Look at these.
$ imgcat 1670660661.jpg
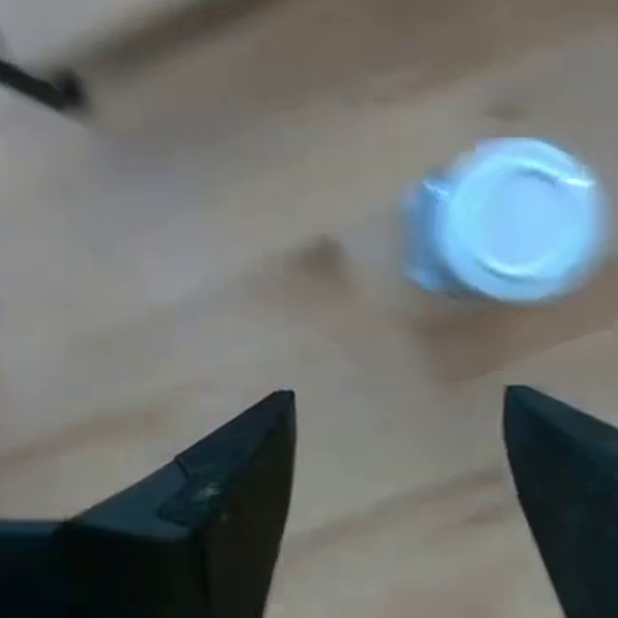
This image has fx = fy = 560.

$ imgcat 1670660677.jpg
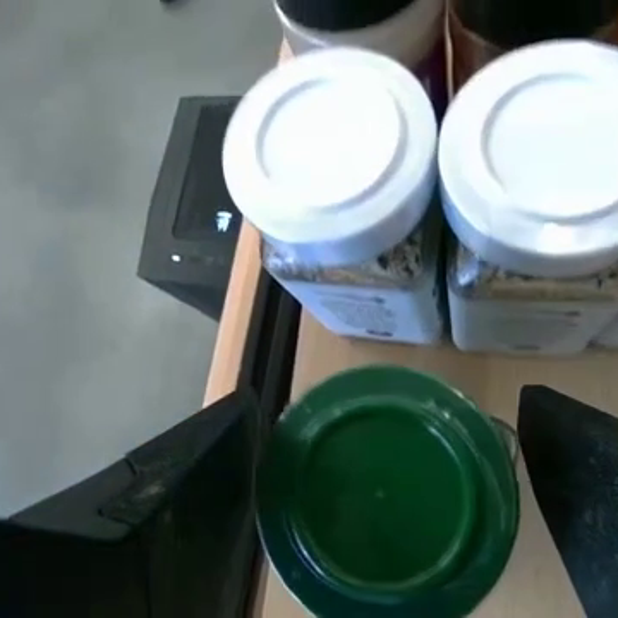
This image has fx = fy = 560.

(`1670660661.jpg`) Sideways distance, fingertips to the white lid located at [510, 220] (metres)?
0.035 meters right
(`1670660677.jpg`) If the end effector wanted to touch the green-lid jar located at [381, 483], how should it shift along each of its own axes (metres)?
0.004 meters left, 0.001 meters down, 0.022 meters back
